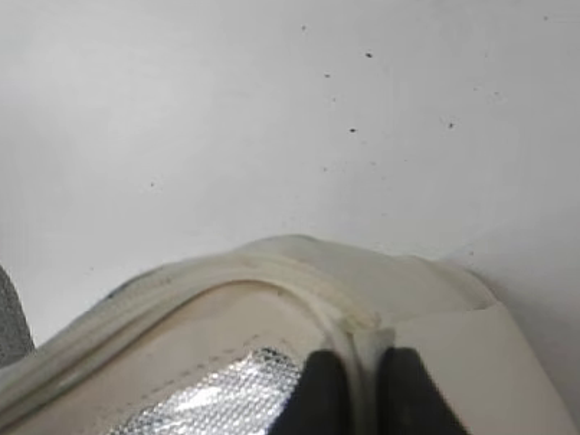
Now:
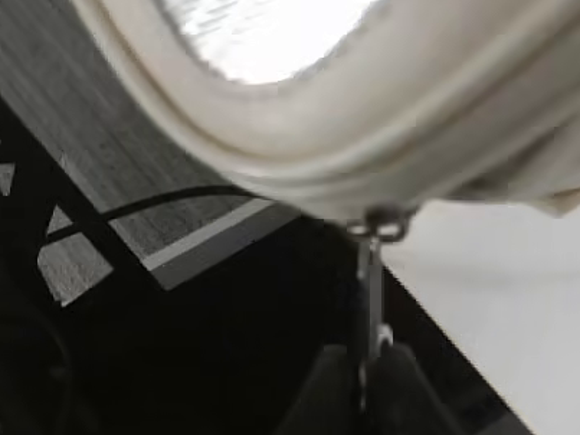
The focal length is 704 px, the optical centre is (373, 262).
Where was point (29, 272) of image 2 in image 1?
out of view
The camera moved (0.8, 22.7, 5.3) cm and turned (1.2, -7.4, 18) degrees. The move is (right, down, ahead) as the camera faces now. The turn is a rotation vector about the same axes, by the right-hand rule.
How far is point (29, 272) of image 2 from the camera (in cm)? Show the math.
Same point in image 1: out of view, so can't triangulate
Depth by eye ≈ 41.7 cm
